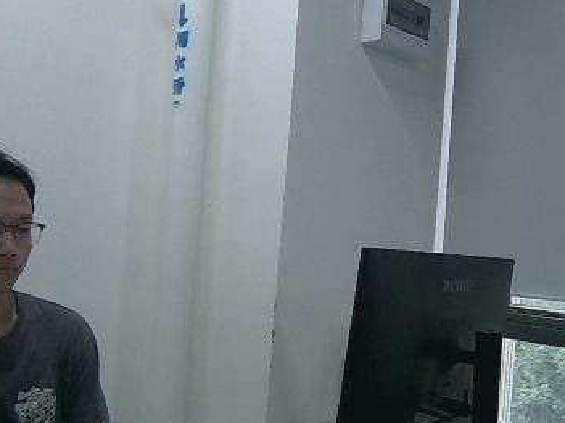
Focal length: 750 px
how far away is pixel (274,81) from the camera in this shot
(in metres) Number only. 2.45
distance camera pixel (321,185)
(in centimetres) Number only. 248
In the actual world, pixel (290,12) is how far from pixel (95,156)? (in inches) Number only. 32
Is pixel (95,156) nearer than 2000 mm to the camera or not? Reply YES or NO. NO
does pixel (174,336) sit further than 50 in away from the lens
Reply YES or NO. YES
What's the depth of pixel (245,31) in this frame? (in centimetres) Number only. 257
